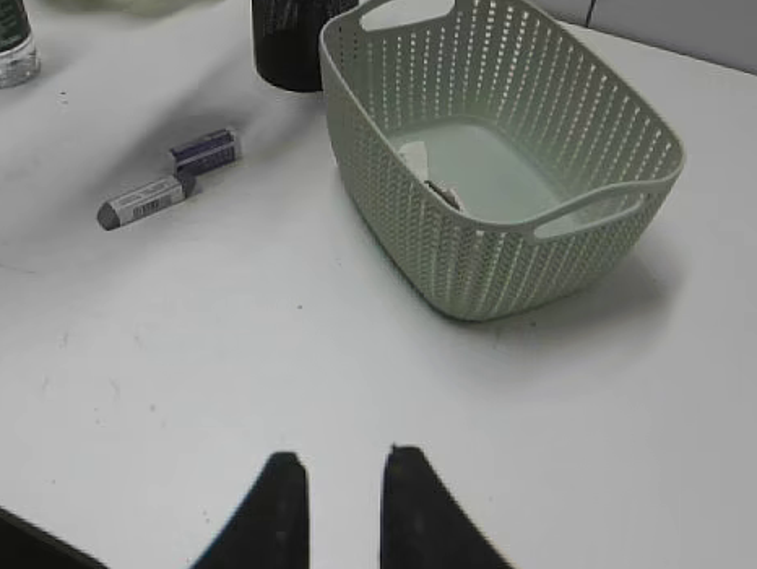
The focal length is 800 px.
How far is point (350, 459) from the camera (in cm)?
39.3
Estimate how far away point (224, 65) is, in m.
0.61
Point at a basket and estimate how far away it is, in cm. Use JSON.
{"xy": [484, 262], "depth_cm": 39.5}
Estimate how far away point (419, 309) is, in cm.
45.9
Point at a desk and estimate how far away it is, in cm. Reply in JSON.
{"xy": [614, 457], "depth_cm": 39.9}
